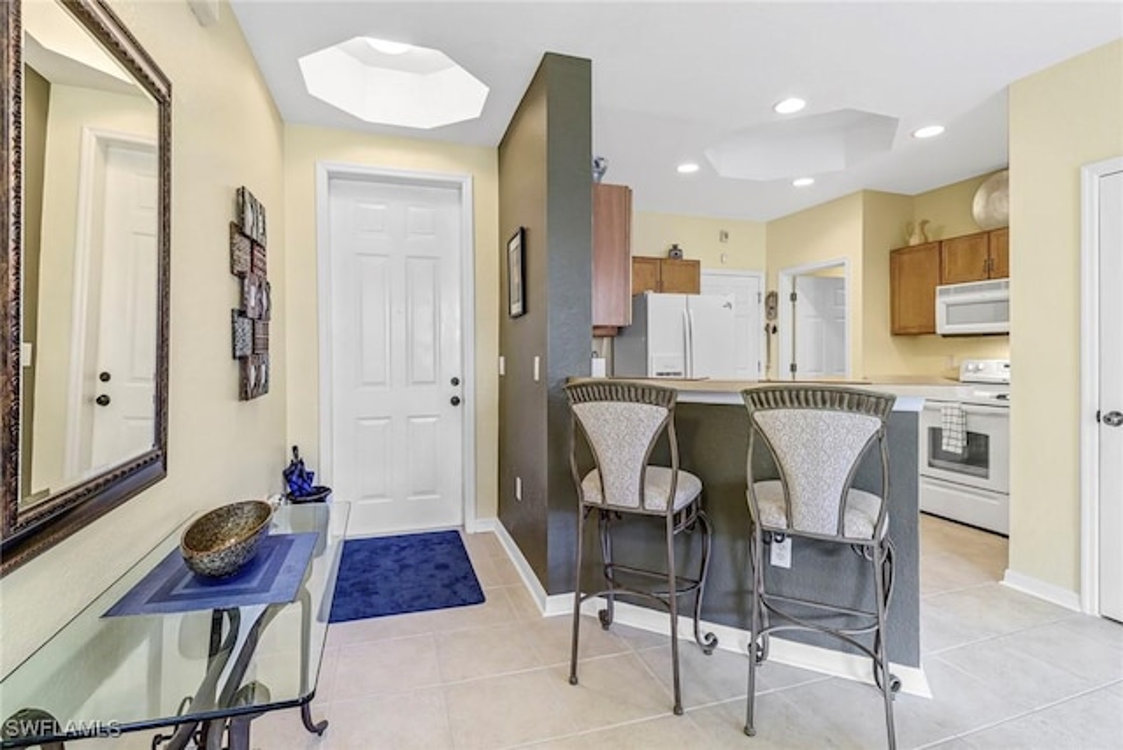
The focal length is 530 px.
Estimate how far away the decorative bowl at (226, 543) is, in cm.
125.8
